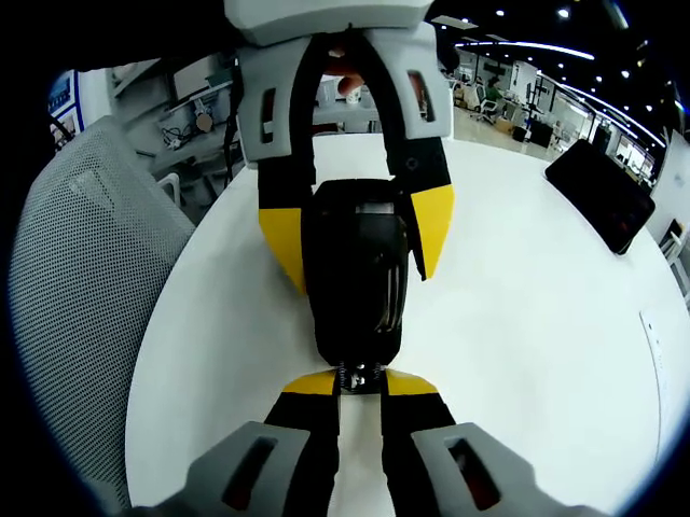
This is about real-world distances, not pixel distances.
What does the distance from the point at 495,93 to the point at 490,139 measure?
65.64 inches

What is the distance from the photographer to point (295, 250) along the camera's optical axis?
0.103 meters

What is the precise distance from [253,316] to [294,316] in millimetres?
31

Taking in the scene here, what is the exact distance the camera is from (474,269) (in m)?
0.172

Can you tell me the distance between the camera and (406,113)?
0.079 metres

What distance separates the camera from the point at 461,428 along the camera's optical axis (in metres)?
0.053

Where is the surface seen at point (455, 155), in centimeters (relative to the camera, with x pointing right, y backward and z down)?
(17.5, -33.5, -18.9)

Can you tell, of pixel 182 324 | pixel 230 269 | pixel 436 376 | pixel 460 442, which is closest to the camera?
pixel 460 442

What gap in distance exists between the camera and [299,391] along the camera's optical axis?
80 mm

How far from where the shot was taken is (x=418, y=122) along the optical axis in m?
0.082

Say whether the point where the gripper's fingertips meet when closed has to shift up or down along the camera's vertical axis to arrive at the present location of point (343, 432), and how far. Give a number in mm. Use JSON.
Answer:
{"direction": "down", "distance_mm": 30}

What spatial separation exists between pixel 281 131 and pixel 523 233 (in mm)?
252

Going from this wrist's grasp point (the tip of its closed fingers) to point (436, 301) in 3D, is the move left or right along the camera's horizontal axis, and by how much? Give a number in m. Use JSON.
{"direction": "right", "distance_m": 0.055}

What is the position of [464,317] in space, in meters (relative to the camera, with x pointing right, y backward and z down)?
(0.077, -0.145, 0.037)

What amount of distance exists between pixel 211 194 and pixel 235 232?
1.395 m

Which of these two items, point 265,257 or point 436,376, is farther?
point 265,257

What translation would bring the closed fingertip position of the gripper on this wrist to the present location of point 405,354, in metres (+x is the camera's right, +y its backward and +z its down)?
(0.028, -0.005, -0.006)

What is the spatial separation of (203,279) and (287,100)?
169mm

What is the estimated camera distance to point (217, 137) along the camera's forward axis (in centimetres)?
85.3

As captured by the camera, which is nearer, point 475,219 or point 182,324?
point 182,324

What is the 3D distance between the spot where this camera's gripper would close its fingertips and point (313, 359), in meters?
0.030

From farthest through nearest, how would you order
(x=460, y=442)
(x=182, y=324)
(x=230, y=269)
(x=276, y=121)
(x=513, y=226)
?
(x=513, y=226), (x=230, y=269), (x=182, y=324), (x=276, y=121), (x=460, y=442)

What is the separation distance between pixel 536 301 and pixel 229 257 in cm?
27.7

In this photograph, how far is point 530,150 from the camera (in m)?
2.433

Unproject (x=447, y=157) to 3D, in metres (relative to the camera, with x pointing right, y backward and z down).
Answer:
(0.155, -0.324, -0.176)

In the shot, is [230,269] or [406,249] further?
[230,269]

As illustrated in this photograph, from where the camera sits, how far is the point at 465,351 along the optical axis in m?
0.128
